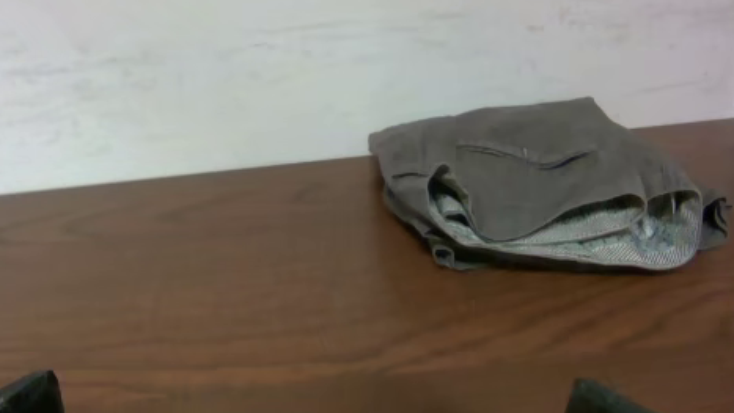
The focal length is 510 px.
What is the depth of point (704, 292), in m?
0.358
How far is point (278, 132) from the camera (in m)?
0.606
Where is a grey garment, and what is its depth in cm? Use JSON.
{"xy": [522, 182], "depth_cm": 43.2}
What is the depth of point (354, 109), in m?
0.594
